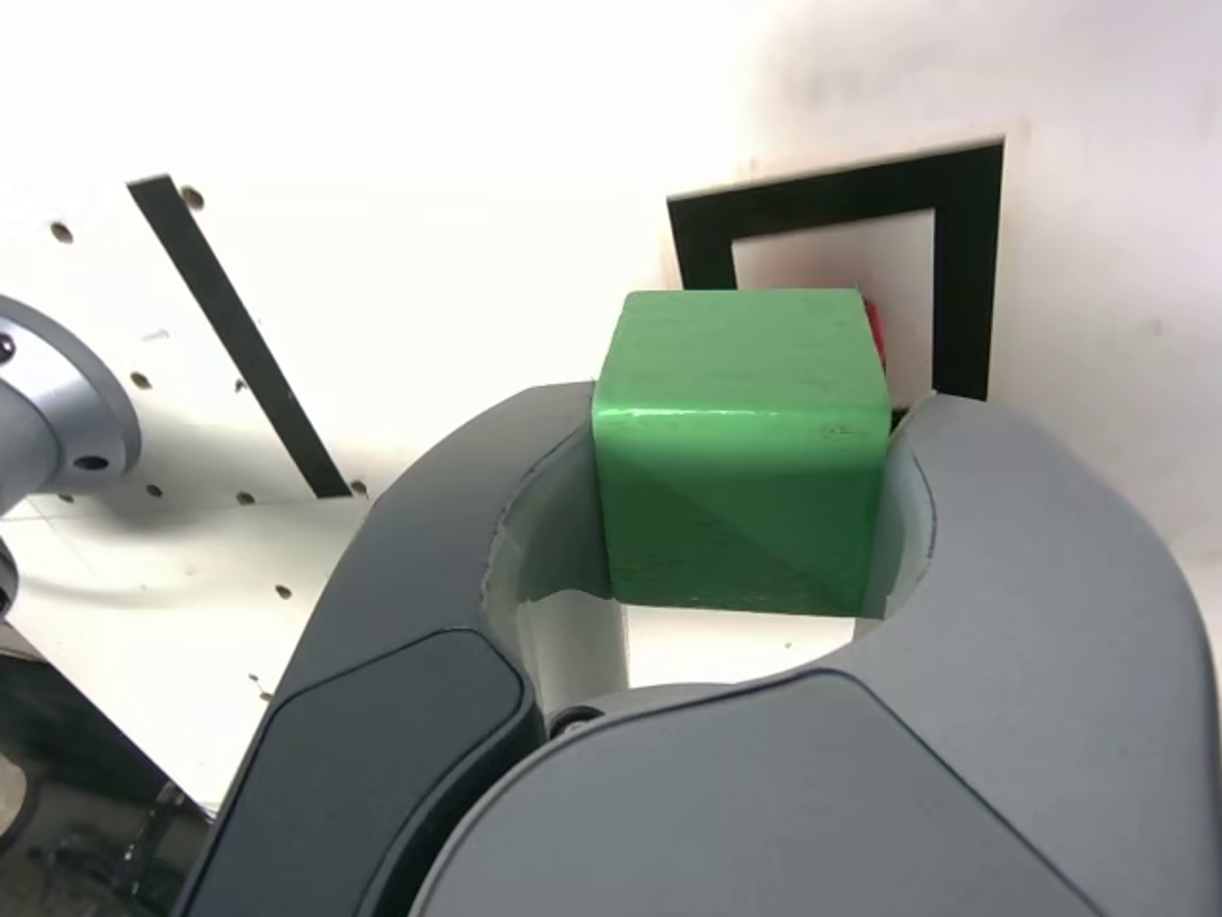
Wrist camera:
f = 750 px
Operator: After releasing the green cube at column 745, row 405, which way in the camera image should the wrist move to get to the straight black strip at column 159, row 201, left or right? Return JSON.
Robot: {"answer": "left"}
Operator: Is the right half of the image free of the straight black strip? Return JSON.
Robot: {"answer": "yes"}
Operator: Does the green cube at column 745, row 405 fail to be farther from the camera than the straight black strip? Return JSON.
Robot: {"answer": "yes"}
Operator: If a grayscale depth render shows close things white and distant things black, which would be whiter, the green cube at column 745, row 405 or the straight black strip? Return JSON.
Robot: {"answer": "the green cube"}
